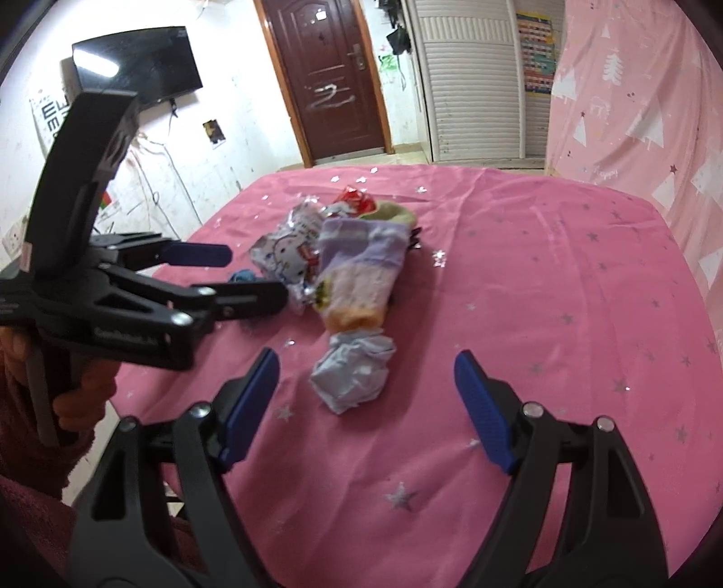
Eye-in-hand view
Ranking the crumpled wrapper near 353,374 and the purple sock near 359,275 by distance from the camera, which comes out farther?
the purple sock
Check if the point at 242,410 is closer to camera than the point at 181,125. (yes/no)
yes
Is distance camera to the point at 128,285 smaller than 20 centimetres? (yes/no)
yes
